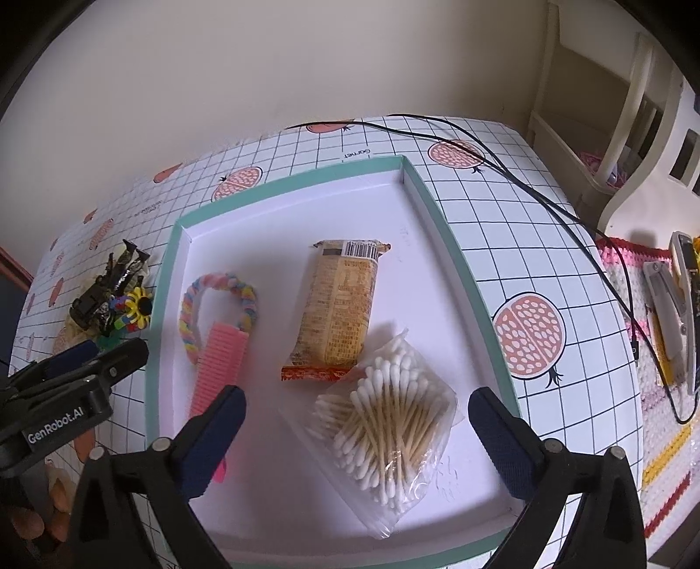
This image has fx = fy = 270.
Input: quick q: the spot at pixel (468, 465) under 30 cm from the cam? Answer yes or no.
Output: yes
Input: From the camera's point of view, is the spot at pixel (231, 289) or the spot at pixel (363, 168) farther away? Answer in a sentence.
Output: Between the spot at pixel (363, 168) and the spot at pixel (231, 289), the more distant from the lens is the spot at pixel (363, 168).
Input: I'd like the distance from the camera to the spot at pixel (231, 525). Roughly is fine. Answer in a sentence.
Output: In this image, the depth of the spot at pixel (231, 525) is roughly 12 cm.
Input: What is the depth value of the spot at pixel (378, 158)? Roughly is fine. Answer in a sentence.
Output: From the lens, the spot at pixel (378, 158) is about 21 cm away.
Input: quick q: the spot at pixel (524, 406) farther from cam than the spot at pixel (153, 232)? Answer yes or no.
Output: no
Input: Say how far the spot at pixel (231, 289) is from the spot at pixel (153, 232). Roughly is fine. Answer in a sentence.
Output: Between the spot at pixel (231, 289) and the spot at pixel (153, 232), the distance is 20 cm.
